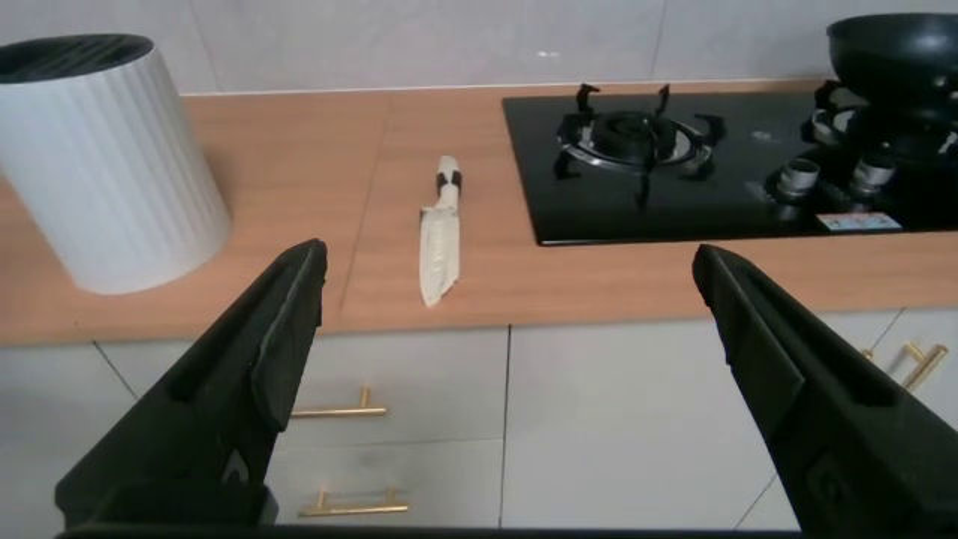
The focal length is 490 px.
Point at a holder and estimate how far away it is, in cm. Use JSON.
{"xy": [110, 157], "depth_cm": 38.6}
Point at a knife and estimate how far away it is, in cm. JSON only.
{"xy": [436, 250], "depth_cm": 48.2}
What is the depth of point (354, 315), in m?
0.433
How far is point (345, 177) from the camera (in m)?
0.623
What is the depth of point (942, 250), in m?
0.515
